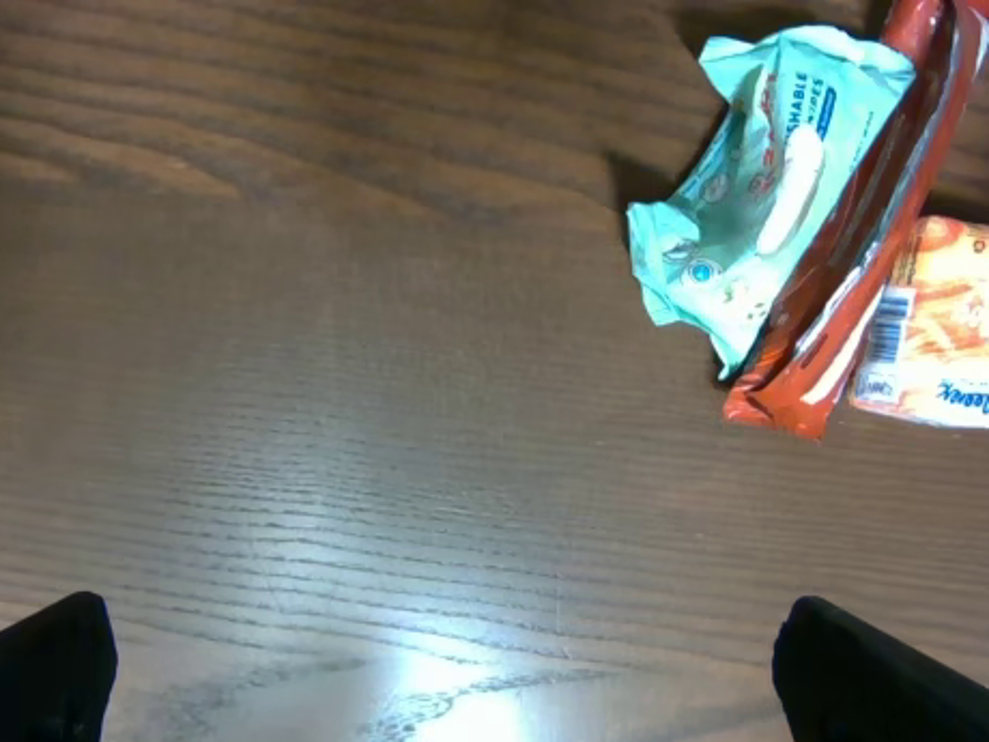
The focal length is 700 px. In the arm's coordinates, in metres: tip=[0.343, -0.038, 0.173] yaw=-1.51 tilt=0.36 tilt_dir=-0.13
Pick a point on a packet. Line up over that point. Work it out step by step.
Packet: at (957, 315)
Where the gripper would land: (404, 426)
Error right in the image ≈ 0.199 m
Error up in the image ≈ 0.045 m
Image right, in the arm's axes = (cos(yaw), sin(yaw)) = (cos(-1.51), sin(-1.51)) = (0.061, -0.998)
Image up, in the arm's axes = (-sin(yaw), cos(yaw)) = (0.998, 0.061)
Move = error right * image right + error up * image up = 0.199 * (0.061, -0.998) + 0.045 * (0.998, 0.061) = (0.057, -0.196) m
Goal = tip + move = (0.343, -0.038) + (0.057, -0.196) = (0.400, -0.234) m
Length of the move = sqrt(0.057^2 + (-0.196)^2) = 0.204 m
Lined up to begin with (within 0.02 m)? 0.204 >= 0.02, so no
